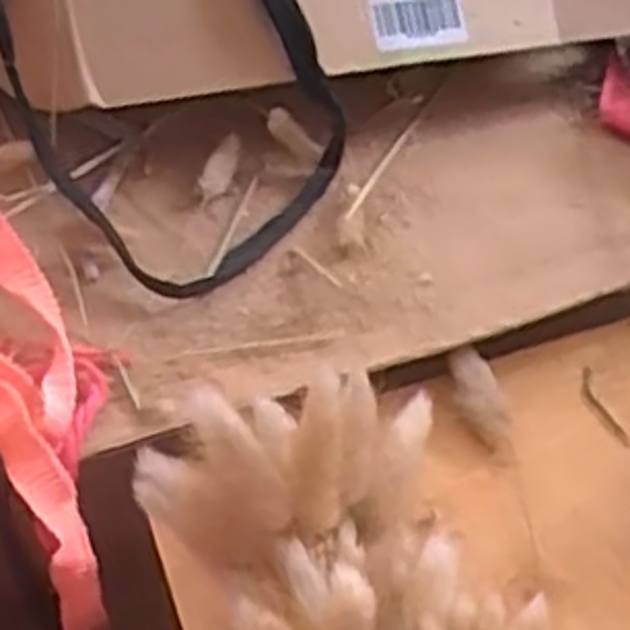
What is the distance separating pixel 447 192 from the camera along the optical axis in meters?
0.576

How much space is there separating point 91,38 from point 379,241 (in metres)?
0.172

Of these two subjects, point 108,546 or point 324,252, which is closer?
point 324,252

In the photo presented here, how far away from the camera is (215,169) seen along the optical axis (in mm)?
572

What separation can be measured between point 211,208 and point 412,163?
0.108m

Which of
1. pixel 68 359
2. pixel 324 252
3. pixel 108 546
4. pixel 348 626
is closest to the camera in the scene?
pixel 348 626

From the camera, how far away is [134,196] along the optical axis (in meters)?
0.588

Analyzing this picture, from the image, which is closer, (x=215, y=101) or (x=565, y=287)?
(x=565, y=287)

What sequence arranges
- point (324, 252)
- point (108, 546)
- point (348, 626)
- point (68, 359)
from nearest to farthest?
point (348, 626), point (68, 359), point (324, 252), point (108, 546)

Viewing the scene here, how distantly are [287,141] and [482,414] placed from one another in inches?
7.11

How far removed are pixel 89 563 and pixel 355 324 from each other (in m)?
0.153

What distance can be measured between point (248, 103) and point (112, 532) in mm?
238

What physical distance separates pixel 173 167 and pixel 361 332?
149 mm

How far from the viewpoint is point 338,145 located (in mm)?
578

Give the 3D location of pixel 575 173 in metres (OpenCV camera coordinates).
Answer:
(0.133, -0.072, 0.580)

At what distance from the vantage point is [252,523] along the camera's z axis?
38.2 cm

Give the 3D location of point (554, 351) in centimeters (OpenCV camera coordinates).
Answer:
(11.4, 1.7, 53.7)

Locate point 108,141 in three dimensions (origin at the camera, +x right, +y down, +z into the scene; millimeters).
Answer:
(-105, -88, 582)

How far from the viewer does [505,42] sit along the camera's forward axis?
591 millimetres

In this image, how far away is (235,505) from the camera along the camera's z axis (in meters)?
0.379

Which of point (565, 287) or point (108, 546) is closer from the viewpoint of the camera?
point (565, 287)

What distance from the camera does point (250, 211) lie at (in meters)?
0.569

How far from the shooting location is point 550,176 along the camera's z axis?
58.0 centimetres
